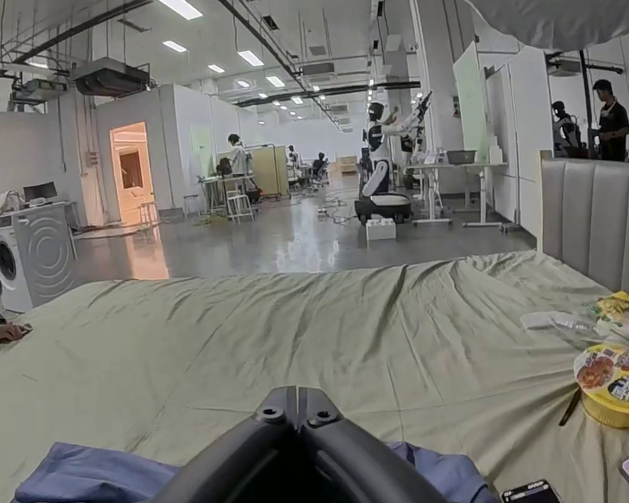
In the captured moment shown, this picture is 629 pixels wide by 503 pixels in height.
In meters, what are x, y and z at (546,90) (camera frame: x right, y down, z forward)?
(1.813, -1.224, 2.165)

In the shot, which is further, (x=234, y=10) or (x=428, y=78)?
(x=428, y=78)

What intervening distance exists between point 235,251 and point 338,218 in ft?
5.751

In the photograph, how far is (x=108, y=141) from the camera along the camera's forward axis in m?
6.855

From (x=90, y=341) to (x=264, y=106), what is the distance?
7308mm

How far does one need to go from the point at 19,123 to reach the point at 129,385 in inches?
317.52

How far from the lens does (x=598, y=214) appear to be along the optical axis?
786mm

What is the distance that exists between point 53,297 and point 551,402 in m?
3.163

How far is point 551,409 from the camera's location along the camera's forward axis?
445mm

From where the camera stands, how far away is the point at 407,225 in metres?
4.212

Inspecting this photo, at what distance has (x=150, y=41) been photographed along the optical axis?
649.2cm

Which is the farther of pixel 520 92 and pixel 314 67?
pixel 314 67

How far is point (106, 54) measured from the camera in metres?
5.855

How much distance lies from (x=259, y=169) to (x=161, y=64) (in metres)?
3.493

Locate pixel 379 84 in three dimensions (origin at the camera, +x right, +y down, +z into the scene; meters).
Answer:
(1.397, -3.501, 6.799)

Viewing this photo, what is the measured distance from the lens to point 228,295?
1118 millimetres

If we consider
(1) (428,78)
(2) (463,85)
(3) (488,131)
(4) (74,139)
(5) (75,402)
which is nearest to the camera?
(5) (75,402)

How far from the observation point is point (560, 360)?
556 mm

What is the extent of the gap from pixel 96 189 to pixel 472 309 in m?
8.161

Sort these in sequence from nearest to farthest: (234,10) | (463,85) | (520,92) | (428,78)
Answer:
(520,92) → (463,85) → (234,10) → (428,78)

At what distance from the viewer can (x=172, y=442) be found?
47.8 cm

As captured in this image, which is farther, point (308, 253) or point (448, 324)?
point (308, 253)

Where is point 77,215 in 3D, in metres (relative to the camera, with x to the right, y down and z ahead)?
(-5.165, -0.766, 6.552)
